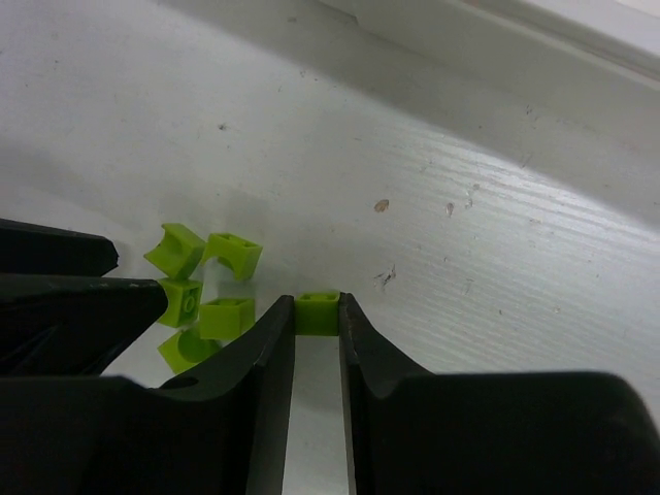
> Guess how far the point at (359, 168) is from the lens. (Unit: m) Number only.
0.152
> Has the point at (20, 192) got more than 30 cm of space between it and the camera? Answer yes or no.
No
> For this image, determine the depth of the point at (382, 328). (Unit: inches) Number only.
6.1
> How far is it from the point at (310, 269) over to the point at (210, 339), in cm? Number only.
4.9
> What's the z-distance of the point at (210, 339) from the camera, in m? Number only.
0.161
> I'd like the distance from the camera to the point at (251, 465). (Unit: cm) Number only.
7.9
